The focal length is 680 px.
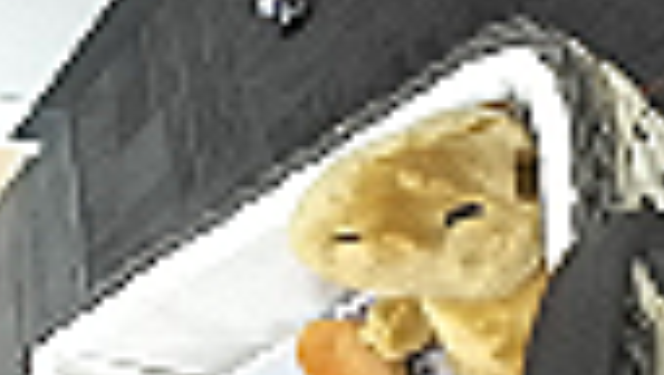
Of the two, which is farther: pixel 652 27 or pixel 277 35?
pixel 277 35

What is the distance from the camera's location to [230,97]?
1595 millimetres

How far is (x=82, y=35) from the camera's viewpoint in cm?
202.7

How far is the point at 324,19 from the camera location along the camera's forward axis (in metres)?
1.376

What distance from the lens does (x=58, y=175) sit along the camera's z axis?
7.598 feet

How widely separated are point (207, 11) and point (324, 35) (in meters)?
0.472

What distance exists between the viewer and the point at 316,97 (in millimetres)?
1357

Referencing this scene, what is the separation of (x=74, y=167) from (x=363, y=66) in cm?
127.5

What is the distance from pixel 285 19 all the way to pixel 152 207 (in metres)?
0.656

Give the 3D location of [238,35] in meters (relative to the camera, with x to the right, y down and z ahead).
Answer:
(-0.200, -0.336, 1.610)

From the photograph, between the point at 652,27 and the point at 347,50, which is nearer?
the point at 652,27

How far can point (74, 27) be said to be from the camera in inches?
78.72

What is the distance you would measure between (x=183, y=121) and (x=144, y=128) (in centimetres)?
21.0

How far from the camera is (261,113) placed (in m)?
1.492

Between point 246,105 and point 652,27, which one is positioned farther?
point 246,105

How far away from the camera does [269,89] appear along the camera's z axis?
1485mm

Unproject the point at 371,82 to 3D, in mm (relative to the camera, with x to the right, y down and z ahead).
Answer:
(74, -187, 1242)
